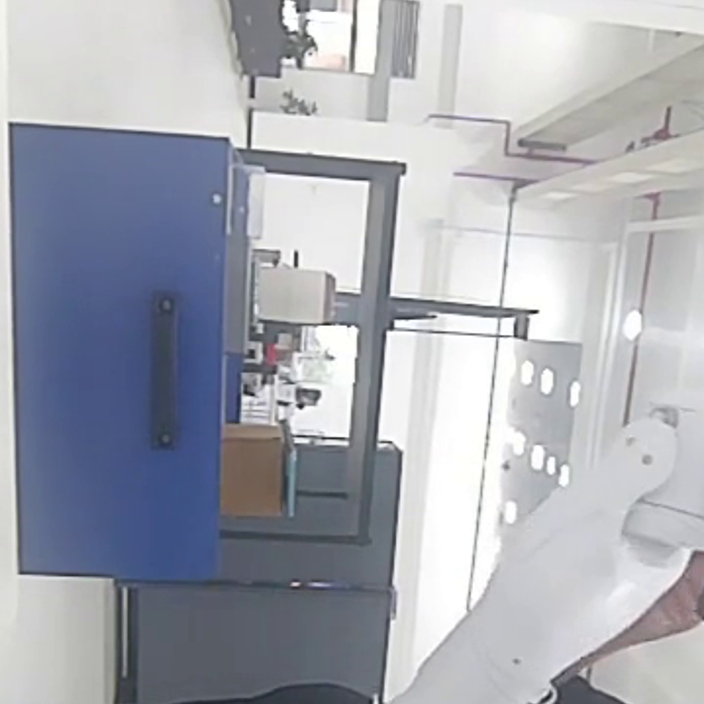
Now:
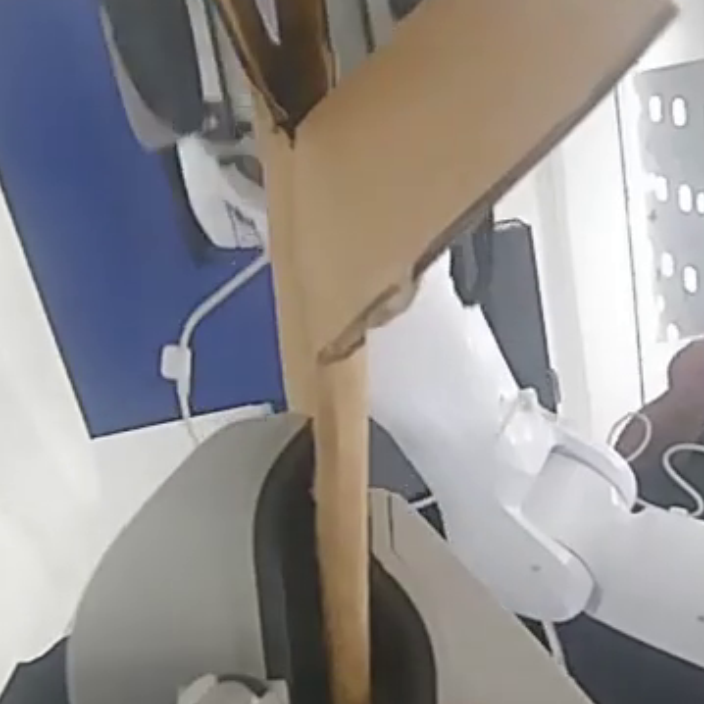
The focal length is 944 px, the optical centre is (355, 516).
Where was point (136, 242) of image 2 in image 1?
[107, 418]
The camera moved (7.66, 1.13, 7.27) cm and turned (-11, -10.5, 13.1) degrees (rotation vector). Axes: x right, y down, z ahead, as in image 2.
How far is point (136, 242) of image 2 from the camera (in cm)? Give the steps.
Match in image 1: (107, 418)
Lens distortion: small
Corrected for the turn = (107, 418) rotated by (11, 10.5, -13.1) degrees = (243, 277)
Disparity in x = 243 - 136 = 107 px
Pixels from centre = 243 - 355 = -112 px
Depth = (focal length * move right - pixels from centre * move ahead) / disparity = (944 * 7.66 - (-112) * 7.27) / 107 = (7231.04 - (-814.24)) / 107 = 8045.28 / 107 = 75.2 cm
